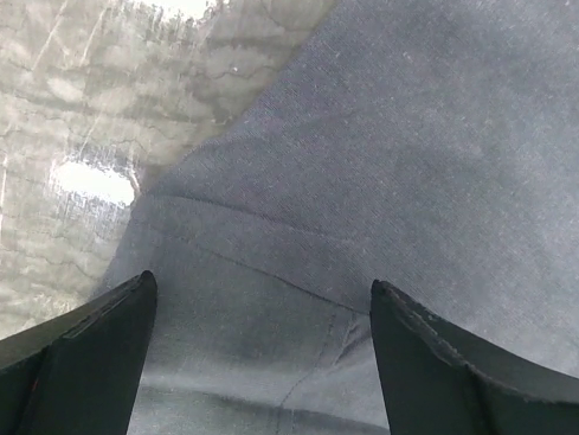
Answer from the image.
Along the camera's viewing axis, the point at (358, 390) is 0.177 m out.
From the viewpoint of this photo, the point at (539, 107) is 0.145 m away.
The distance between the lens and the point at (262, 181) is 0.147 m.
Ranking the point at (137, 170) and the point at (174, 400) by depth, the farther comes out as the point at (174, 400).
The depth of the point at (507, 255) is 0.163 m.
